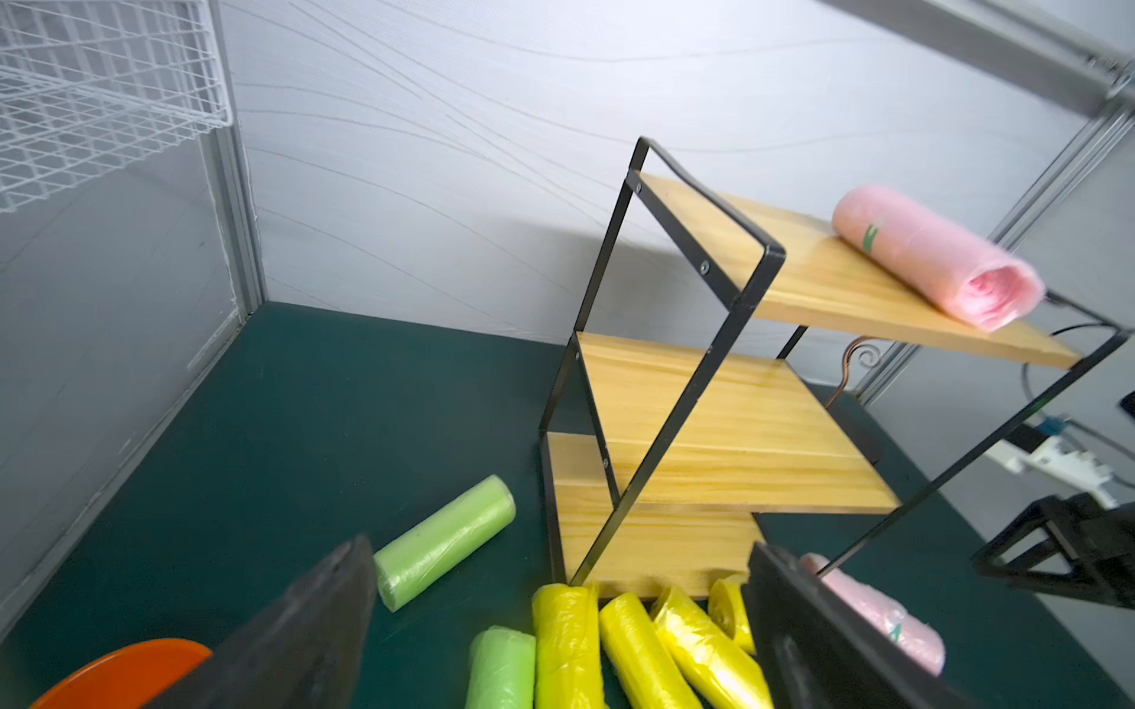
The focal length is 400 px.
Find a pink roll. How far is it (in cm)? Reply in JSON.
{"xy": [983, 286], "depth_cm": 25.1}
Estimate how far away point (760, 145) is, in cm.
57.4
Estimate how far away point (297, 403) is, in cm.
48.5
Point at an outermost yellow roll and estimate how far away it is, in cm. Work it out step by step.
Location: (565, 607)
Opposite edges: (536, 647), (599, 645)
Size in the image = √((599 - 536)² + (647 - 645)²) = 63 px
Physical size ≈ 5.3 cm
Depth = focal length × physical size / size in the image = 400 × 5.3 / 63 = 33.7 cm
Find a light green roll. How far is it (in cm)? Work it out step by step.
Location: (411, 562)
Opposite edges: (426, 518), (458, 562)
Size in the image = √((458 - 426)² + (562 - 518)²) = 54 px
Physical size ≈ 4.9 cm
Depth = focal length × physical size / size in the image = 400 × 4.9 / 54 = 36.3 cm
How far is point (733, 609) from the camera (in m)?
0.387
